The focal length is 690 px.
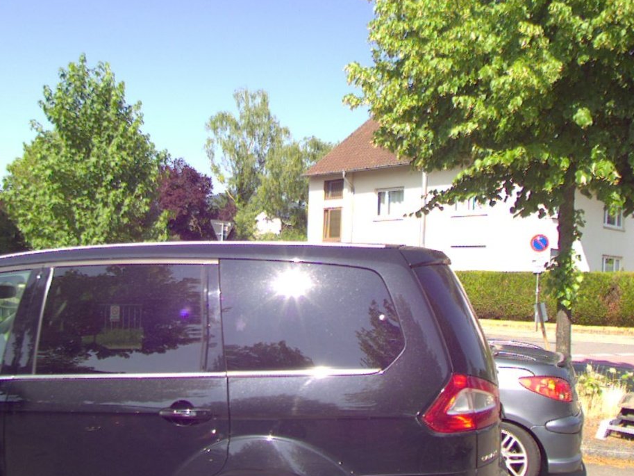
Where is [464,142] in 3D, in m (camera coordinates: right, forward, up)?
(1.68, 8.39, 1.05)

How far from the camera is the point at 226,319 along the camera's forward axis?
3012 millimetres

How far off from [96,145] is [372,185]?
2100 cm

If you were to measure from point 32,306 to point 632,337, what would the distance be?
2124 centimetres

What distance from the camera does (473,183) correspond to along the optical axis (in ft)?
28.4

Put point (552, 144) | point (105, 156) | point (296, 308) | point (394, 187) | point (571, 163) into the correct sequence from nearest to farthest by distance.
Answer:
point (296, 308)
point (552, 144)
point (571, 163)
point (105, 156)
point (394, 187)

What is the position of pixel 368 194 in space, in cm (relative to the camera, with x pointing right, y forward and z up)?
(244, 3519, 202)

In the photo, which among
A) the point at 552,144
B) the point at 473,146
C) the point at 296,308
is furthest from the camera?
the point at 473,146

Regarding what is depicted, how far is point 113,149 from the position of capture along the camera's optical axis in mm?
15755

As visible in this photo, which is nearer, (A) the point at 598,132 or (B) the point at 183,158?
(A) the point at 598,132

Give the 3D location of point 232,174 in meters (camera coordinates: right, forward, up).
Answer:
(-6.82, 54.70, 4.83)

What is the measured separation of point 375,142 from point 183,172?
39.5m

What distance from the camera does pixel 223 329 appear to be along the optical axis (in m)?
3.00

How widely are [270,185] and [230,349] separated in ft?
163

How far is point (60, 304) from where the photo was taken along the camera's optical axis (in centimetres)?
321

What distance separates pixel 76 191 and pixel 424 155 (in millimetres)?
10656

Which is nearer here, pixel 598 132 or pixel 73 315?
pixel 73 315

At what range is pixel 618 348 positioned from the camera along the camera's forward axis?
17228 mm

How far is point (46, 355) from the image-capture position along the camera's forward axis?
3070mm

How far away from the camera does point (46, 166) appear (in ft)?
50.9

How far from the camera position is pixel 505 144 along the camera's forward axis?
7909mm

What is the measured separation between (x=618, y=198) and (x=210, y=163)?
50938 millimetres

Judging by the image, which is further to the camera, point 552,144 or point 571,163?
point 571,163
